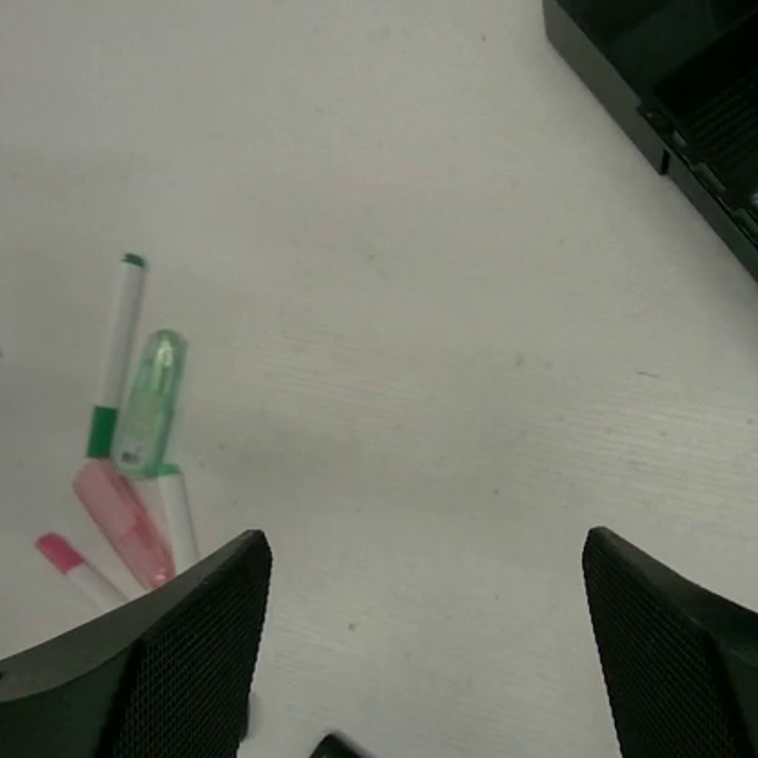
Splitting the image down the middle, would the right piece hold more or less of the black divided tray located at [731, 91] than the left piece?
A. less B. more
B
If this photo were flipped vertically, which side would the black divided tray located at [731, 91] be on, left or right?
A. left B. right
B
